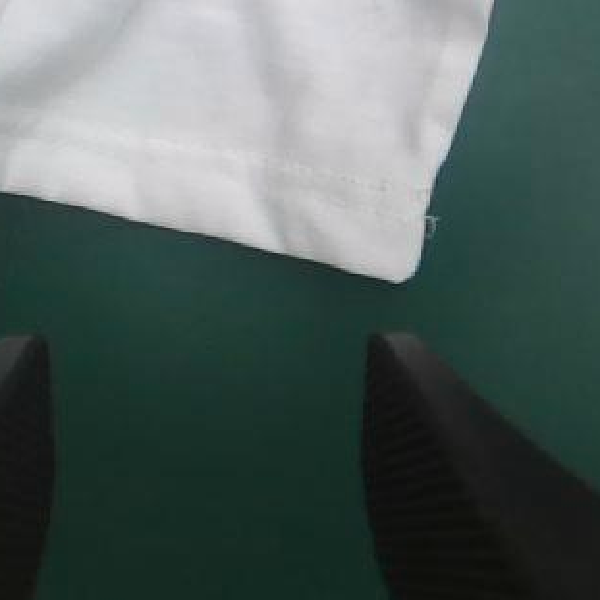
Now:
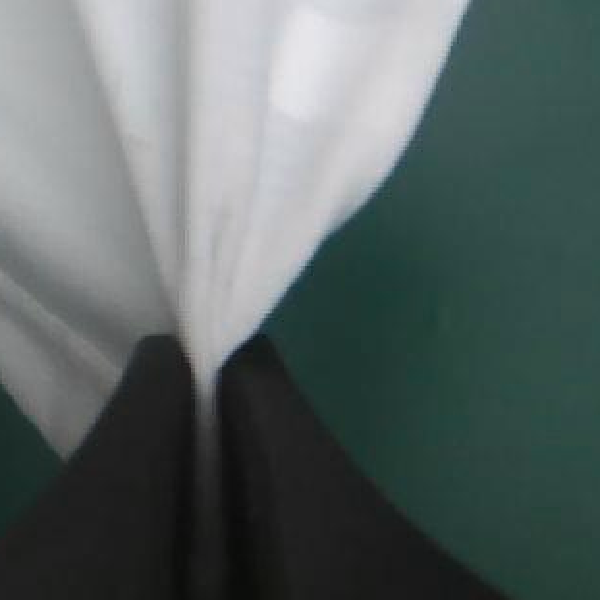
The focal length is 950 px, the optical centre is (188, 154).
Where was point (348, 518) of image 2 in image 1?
on the gripper
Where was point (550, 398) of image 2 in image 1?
out of view
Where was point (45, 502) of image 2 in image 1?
on the gripper
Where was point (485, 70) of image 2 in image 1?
out of view
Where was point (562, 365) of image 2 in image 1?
out of view
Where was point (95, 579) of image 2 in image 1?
on the gripper
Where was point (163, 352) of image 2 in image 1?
on the gripper
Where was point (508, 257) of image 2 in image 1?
out of view
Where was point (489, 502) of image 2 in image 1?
out of view
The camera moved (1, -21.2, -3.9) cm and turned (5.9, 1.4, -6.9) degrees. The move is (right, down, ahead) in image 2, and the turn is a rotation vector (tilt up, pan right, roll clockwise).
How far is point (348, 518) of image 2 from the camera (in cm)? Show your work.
Same point in image 1: it moves with the camera, so can't triangulate
Depth ≈ 7.8 cm
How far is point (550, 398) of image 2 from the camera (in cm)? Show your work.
Same point in image 1: out of view, so can't triangulate
Depth ≈ 25.9 cm
